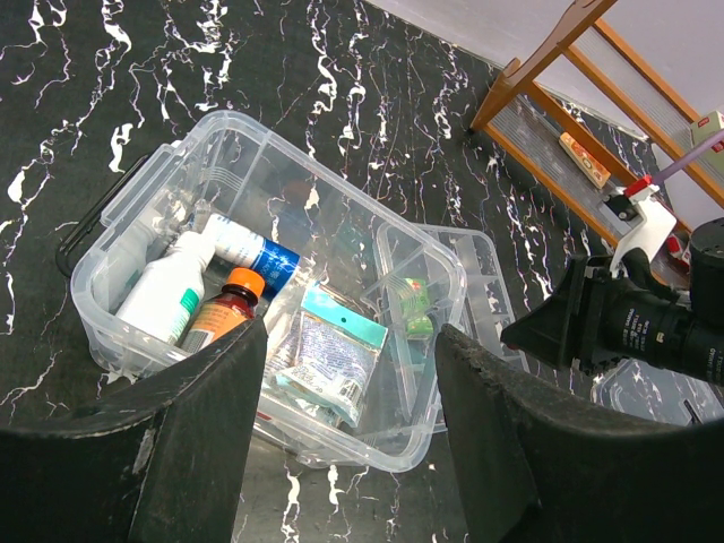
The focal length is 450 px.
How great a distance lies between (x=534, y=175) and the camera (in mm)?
614

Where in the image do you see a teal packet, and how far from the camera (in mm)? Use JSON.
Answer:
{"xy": [334, 352], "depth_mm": 339}

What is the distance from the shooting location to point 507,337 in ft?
1.432

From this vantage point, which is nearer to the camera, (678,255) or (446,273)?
(446,273)

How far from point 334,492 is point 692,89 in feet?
3.081

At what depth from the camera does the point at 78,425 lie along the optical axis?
0.203 feet

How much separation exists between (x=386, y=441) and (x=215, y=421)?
0.680ft

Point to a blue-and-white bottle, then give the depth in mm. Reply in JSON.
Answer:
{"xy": [255, 252], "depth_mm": 358}

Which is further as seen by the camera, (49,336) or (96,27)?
(96,27)

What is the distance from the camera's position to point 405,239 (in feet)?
1.086

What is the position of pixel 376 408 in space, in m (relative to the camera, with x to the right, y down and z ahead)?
(0.017, 0.102, 0.337)

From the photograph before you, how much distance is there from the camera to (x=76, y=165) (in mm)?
351

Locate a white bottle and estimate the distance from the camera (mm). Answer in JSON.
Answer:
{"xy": [171, 289], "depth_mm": 306}

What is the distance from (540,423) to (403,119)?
21.25 inches

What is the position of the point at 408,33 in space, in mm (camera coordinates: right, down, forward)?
(80, -350, 639)

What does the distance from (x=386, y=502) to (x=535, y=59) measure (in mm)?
518

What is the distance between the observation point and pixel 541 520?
6.8cm

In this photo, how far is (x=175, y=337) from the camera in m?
0.301

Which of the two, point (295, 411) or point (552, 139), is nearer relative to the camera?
point (295, 411)

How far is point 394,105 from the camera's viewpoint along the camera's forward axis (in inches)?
22.08

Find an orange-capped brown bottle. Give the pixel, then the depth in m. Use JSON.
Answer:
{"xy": [221, 311], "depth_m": 0.316}
